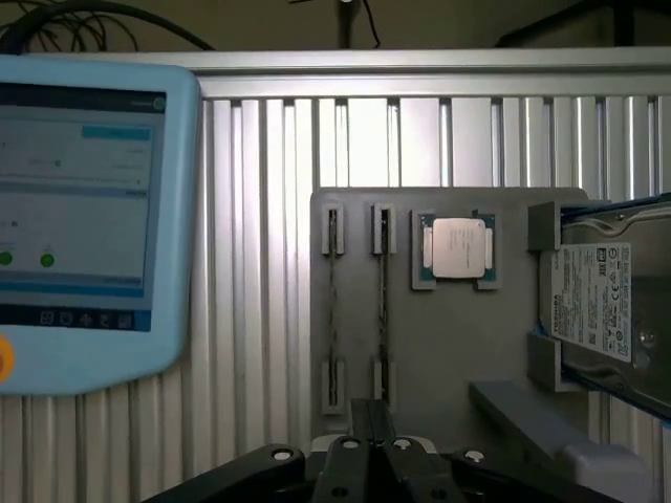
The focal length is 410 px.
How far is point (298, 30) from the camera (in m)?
1.200
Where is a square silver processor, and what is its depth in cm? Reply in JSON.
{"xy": [459, 248], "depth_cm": 29.2}
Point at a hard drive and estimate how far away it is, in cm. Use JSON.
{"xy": [602, 305], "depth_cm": 22.9}
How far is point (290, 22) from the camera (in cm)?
120.2
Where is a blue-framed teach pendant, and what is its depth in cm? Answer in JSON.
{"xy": [84, 220], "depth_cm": 28.1}
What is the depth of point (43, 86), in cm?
28.2
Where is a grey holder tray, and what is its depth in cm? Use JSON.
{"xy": [450, 356], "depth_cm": 30.5}
